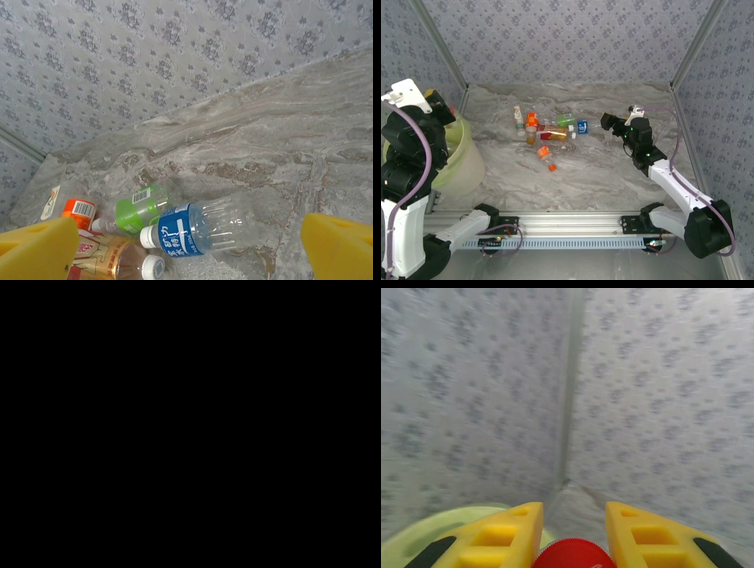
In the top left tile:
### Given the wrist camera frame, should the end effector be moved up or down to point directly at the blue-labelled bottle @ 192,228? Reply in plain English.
Camera frame says down.

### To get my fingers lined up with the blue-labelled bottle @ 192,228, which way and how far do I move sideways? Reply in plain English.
0.6cm to the right, roughly.

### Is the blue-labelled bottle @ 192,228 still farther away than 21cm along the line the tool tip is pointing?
Nope.

